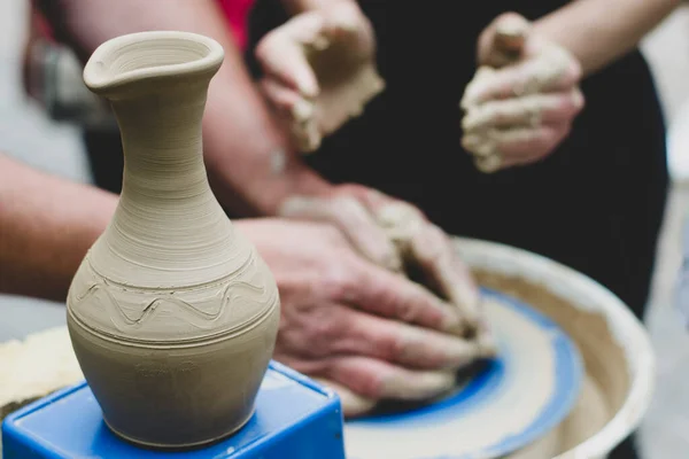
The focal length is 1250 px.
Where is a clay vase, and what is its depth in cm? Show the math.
Location: (168, 263)
Edge pixels: (154, 32), (182, 445)
Size in pixels = √((182 - 154)² + (445 - 32)²) = 414 px
Actual size ≈ 21.5 cm
Depth = focal length × actual size / size in pixels = 1250 × 21.5 / 414 = 64.9 cm
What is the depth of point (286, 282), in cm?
88.4
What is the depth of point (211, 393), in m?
0.66
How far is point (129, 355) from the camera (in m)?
0.64
